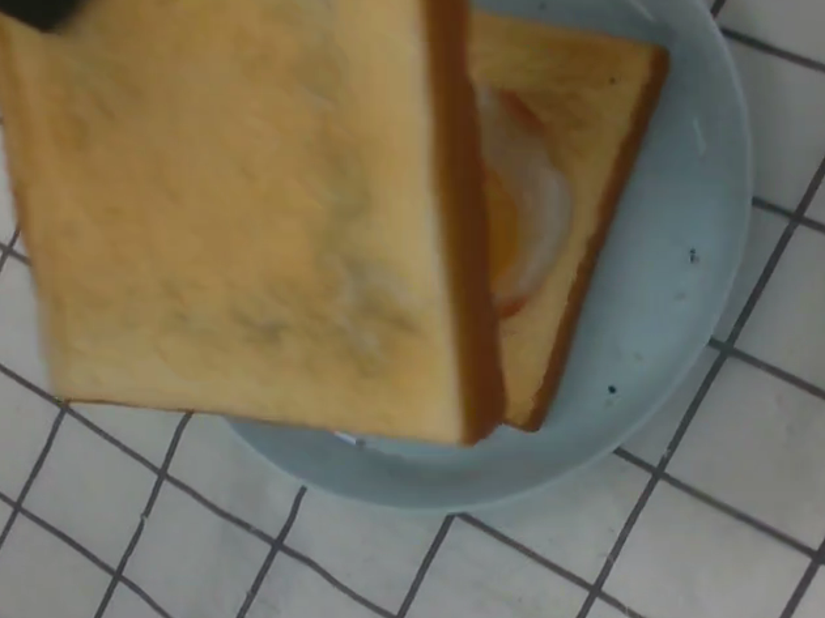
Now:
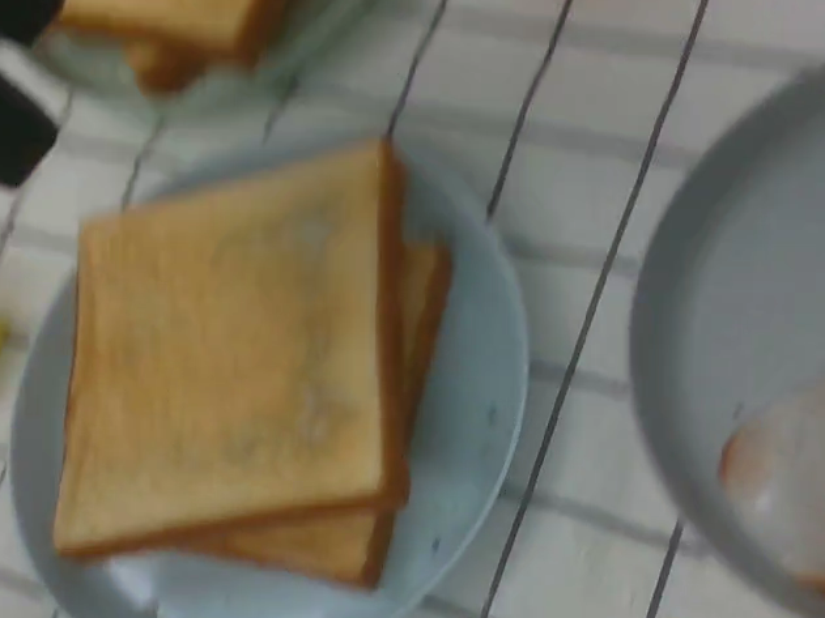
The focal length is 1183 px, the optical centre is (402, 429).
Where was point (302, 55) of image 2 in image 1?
out of view
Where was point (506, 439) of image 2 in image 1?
[713, 290]
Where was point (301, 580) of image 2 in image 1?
hidden
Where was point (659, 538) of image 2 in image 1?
out of view
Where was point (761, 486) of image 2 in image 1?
out of view
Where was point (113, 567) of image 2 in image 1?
hidden
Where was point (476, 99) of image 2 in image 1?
out of view
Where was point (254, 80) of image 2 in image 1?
out of view
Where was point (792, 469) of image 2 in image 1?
out of view
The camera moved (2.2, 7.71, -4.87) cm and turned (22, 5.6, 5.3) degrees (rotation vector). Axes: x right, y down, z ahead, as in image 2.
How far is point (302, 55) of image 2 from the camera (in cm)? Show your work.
Match in image 1: out of view, so can't triangulate
Depth ≈ 44.6 cm
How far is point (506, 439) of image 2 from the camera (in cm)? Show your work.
Match in image 1: (713, 290)
Lens distortion: small
Without the rotation = (713, 290) rotated by (-22, -5.6, -5.3) degrees = (604, 727)
Disparity in y = 727 - 439 = 288 px
Pixels from centre = 727 - 429 = 298 px
Depth = (focal length * move down - pixels from centre * move ahead) / disparity = (1183 * 7.71 - 298 * (-4.87)) / 288 = (9120.93 - (-1451.26)) / 288 = 10572.19 / 288 = 36.7 cm
